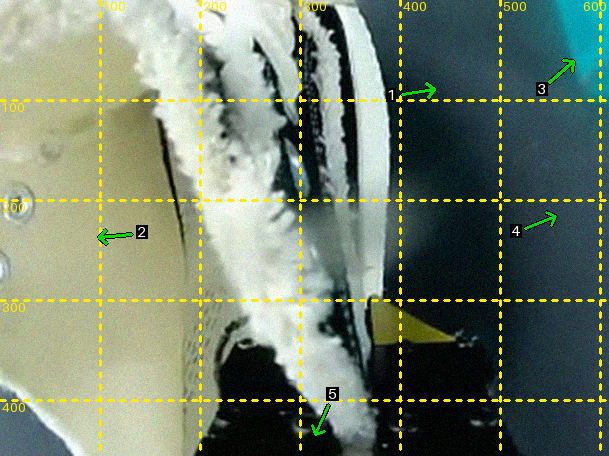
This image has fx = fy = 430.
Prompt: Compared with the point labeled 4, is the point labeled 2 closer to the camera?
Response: yes

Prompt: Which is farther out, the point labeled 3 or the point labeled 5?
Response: the point labeled 3

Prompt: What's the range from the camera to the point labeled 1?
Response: 215 mm

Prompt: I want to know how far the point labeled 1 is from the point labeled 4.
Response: 96 mm

